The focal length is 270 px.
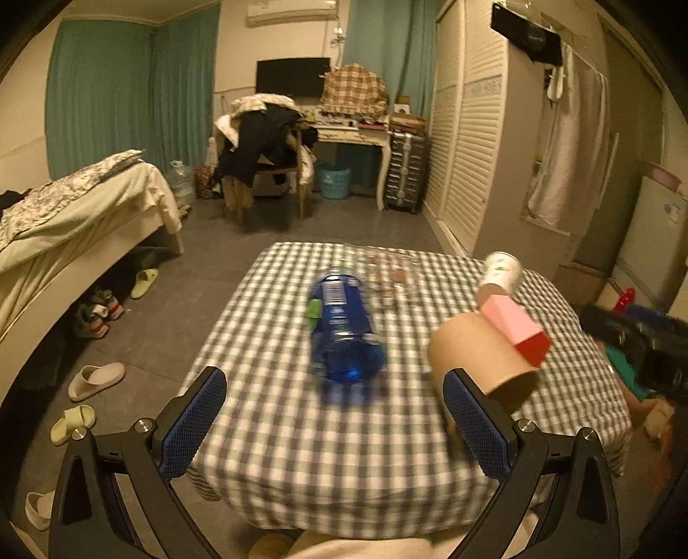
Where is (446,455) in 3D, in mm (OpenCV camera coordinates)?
(96, 136, 179)

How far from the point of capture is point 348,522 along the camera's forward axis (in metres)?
0.156

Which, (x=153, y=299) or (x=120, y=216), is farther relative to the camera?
(x=153, y=299)

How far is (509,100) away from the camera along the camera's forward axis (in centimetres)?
69.4

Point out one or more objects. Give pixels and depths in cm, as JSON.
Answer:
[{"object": "cup", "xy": [477, 361], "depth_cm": 17.6}]

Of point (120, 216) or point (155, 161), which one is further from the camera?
point (155, 161)

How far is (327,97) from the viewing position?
1881 millimetres

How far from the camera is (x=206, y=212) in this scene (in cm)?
203.8

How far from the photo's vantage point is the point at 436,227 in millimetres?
1847

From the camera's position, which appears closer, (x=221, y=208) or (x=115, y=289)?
(x=115, y=289)

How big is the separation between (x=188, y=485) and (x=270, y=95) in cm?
189.3

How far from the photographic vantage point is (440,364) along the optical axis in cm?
21.1

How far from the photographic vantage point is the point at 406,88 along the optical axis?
1.847 m

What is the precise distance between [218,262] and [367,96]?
6.209ft

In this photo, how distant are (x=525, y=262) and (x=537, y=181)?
1.450ft

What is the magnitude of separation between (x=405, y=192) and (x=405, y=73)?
4.033ft

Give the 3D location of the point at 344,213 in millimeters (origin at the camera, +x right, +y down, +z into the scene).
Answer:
(85, -651, 2067)

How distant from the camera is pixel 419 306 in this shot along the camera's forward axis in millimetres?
343
